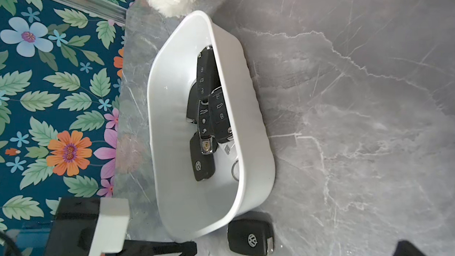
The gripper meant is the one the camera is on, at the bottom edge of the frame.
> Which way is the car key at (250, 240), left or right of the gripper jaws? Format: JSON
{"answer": "left"}
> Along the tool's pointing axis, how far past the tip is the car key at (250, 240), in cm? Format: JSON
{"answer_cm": 12.0}
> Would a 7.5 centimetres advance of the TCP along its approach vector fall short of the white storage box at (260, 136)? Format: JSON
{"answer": true}
